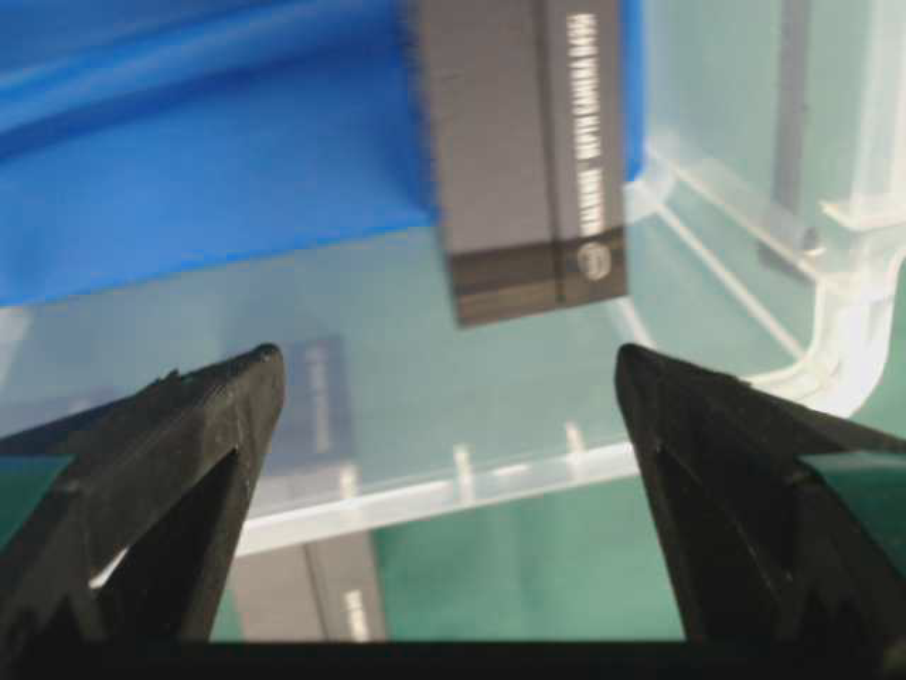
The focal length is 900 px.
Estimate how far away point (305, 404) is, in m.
0.271
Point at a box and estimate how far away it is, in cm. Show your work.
Pixel: (523, 142)
Endpoints: (432, 163), (624, 160)
Span in the image = √((624 − 432)² + (163 − 160)²) = 192 px
Physical span ≈ 5.3 cm
Distance from the camera = focal length × physical span / span in the image = 900 × 5.3 / 192 = 24.8 cm
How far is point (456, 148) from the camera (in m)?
0.238
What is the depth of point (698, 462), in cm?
13.0
